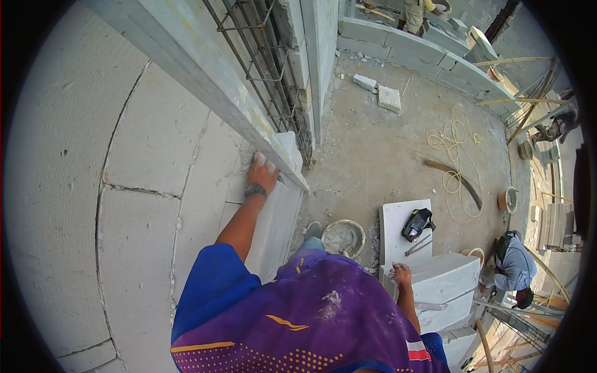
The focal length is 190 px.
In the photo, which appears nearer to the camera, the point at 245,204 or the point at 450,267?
the point at 245,204

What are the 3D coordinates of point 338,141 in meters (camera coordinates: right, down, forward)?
(0.319, -0.386, 1.461)

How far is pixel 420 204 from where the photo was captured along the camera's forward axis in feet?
3.573

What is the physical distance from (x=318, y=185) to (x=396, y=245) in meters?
0.707

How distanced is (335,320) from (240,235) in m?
0.298

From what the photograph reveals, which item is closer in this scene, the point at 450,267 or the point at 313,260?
the point at 313,260

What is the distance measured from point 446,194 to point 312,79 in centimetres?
143.5

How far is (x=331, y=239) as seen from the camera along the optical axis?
1250mm

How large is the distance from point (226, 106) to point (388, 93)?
1.630 meters

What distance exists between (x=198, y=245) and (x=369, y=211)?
1214 millimetres

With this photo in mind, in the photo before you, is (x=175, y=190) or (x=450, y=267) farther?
(x=450, y=267)

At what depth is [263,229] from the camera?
24.39 inches

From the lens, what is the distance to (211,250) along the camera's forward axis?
1.173 ft

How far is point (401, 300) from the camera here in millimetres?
473

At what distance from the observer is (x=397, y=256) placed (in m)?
1.111

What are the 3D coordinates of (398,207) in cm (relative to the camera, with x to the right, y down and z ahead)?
(66.1, 11.7, 114.6)

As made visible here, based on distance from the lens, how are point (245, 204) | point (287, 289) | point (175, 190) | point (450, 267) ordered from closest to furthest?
point (287, 289), point (175, 190), point (245, 204), point (450, 267)

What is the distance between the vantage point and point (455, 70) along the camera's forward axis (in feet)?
3.900

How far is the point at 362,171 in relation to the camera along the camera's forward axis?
138.8 cm

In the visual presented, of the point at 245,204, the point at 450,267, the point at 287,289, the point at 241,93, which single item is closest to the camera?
the point at 241,93

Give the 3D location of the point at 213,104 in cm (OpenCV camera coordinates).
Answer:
(-8.8, -8.9, 16.9)

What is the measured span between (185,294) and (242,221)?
0.258m

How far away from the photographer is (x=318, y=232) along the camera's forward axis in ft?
4.362
